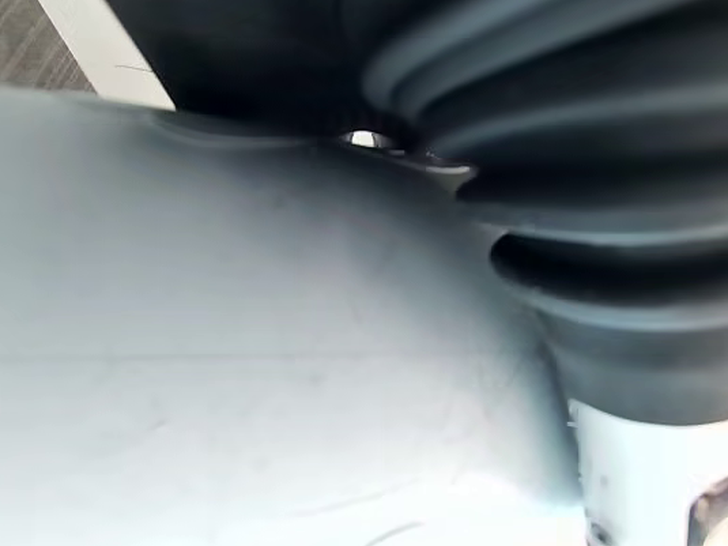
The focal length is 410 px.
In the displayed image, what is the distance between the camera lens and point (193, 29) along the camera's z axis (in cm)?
6.8

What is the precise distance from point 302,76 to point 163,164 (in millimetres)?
27

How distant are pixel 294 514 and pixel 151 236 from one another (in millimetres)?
52

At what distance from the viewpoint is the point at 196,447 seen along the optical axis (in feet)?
0.21

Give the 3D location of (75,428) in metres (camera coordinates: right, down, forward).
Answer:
(-0.040, 0.022, 0.060)

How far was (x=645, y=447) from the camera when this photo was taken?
0.186 feet

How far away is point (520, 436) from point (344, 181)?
5.4cm

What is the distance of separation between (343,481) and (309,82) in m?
0.06

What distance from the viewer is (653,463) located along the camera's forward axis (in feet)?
0.19

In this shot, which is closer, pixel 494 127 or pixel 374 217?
pixel 494 127

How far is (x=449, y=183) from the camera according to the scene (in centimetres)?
8.1

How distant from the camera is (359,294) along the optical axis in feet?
0.23

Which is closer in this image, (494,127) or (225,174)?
(494,127)

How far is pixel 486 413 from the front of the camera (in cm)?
6.7

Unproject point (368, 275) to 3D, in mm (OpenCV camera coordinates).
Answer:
(1, 1, 70)

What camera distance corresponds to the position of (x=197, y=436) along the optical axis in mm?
66

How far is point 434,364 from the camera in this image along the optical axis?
67mm

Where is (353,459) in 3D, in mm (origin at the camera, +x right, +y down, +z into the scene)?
(-2, 28, 62)

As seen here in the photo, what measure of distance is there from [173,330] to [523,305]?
6.0 centimetres

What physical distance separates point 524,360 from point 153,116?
0.252 feet
